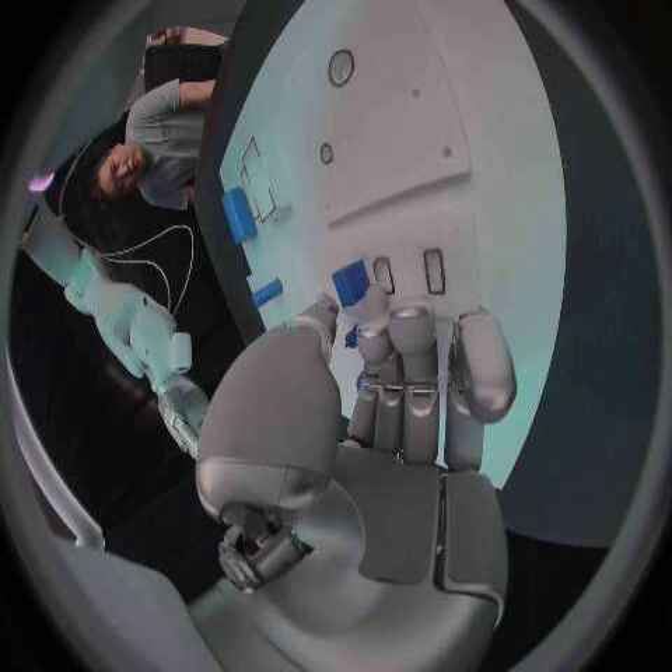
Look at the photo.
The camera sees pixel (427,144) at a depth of 7.4 centimeters.
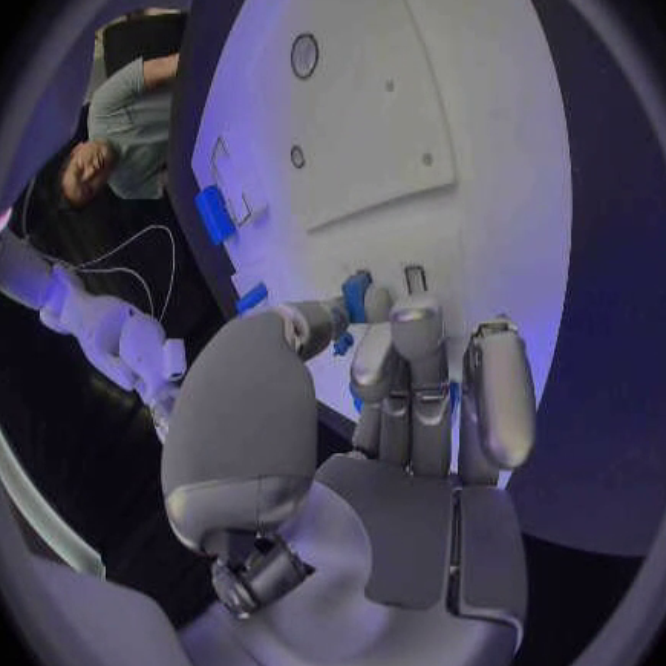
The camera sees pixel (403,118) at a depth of 6.9 centimeters.
